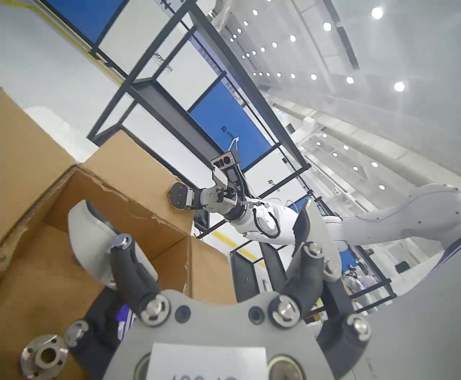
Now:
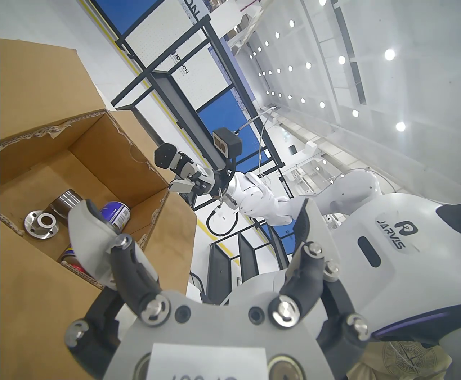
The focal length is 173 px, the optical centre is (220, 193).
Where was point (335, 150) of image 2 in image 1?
[334, 121]
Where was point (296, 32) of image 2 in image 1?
[275, 6]
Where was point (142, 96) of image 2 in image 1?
[128, 110]
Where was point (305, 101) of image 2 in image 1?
[296, 76]
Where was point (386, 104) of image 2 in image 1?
[382, 66]
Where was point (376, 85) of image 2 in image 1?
[368, 47]
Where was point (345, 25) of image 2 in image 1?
out of view
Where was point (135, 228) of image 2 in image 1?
hidden
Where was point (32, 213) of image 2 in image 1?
out of view
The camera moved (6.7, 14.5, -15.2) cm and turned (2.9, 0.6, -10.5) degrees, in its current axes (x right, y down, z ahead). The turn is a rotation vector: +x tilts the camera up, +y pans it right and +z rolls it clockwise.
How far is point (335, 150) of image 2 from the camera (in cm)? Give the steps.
Same point in image 1: (334, 121)
Lens distortion: small
Corrected for the turn = (334, 121) rotated by (-2.9, -0.6, 10.5) degrees = (340, 153)
Disparity in x = 340 - 335 = 5 px, too small to triangulate
Depth by eye ≈ 523.5 cm
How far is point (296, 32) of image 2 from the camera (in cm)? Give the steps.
Same point in image 1: (275, 6)
Lens distortion: too large to triangulate
Depth by eye ≈ 407.6 cm
